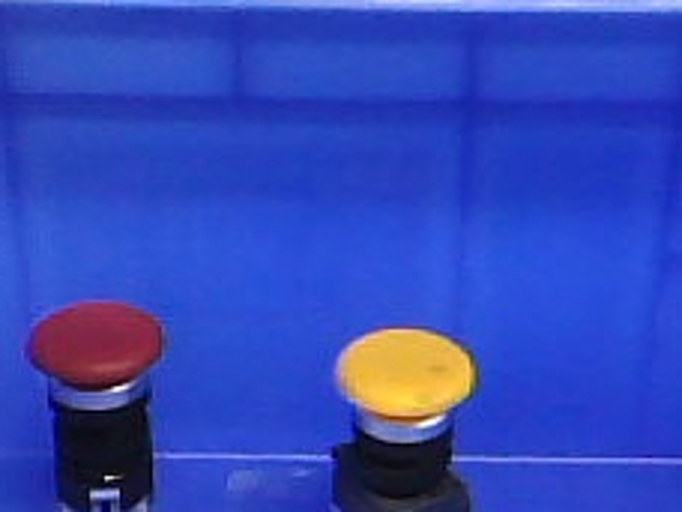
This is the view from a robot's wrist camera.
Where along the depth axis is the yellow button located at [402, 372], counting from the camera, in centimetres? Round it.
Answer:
39 cm
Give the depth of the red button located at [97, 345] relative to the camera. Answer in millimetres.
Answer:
405 mm
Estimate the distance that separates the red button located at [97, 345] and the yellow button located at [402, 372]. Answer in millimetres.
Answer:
85 mm
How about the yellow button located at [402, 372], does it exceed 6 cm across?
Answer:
nope
